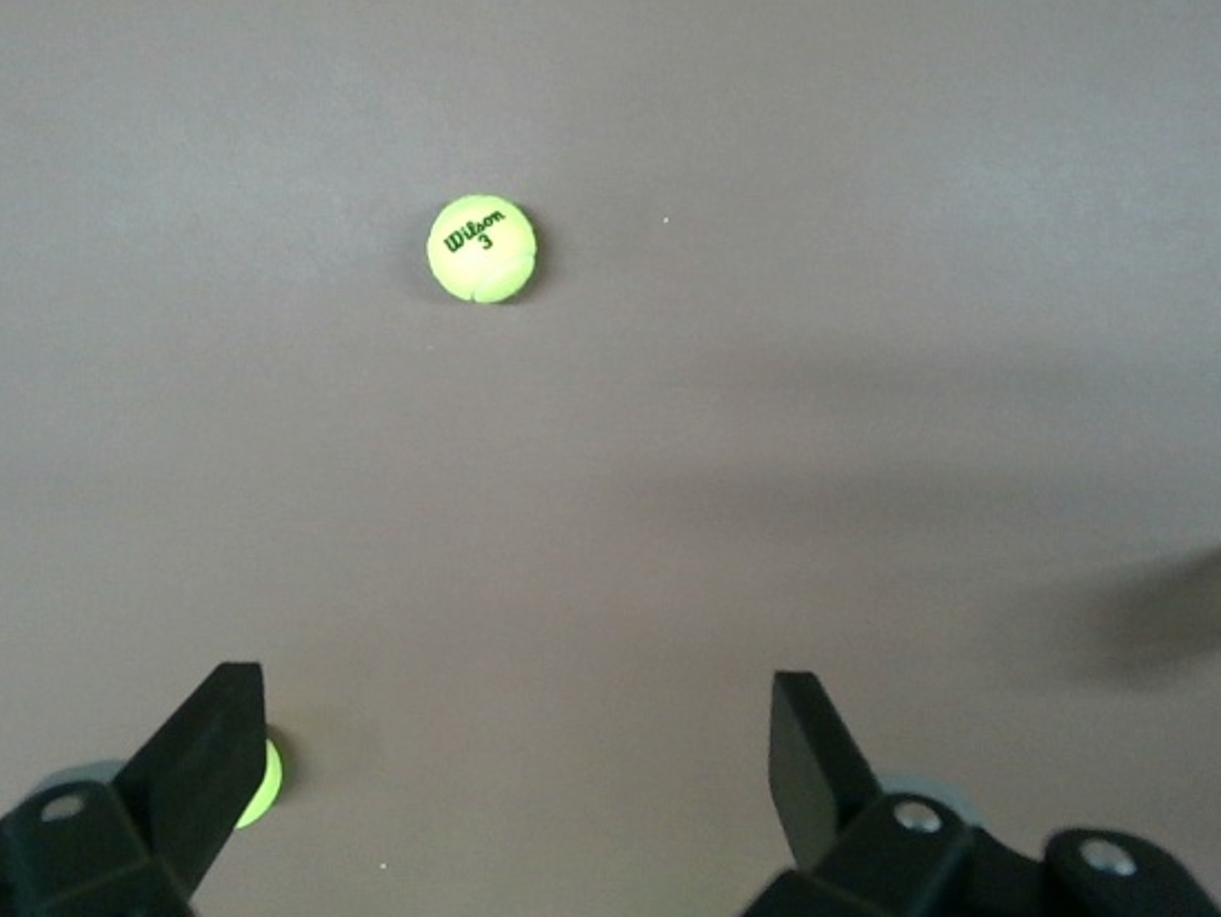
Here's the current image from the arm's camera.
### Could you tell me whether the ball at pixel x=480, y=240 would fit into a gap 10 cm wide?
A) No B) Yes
B

